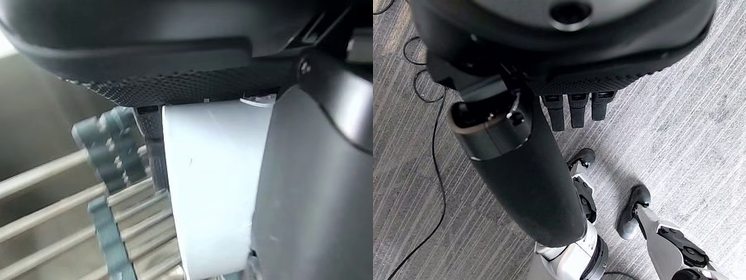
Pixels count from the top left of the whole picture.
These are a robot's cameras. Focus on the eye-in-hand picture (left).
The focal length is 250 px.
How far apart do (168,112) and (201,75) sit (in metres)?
0.019

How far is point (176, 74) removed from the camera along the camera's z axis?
0.064 meters

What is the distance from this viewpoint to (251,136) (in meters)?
0.073

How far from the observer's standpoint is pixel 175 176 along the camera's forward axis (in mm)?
78

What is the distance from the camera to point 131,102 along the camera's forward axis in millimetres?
82

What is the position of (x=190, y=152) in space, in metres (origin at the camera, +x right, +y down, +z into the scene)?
(0.001, 0.004, 0.077)

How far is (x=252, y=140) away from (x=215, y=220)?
0.030 m

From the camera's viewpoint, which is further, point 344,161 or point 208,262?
point 208,262

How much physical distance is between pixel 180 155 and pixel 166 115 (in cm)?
1.4

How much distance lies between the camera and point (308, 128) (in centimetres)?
5.4

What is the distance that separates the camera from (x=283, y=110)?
0.209ft

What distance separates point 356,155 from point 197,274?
0.076 m

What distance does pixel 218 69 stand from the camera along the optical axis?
6.1 centimetres

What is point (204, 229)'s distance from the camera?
85 millimetres

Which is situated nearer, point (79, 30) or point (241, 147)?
point (79, 30)

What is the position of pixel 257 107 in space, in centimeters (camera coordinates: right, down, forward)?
(2.2, -1.0, 7.6)
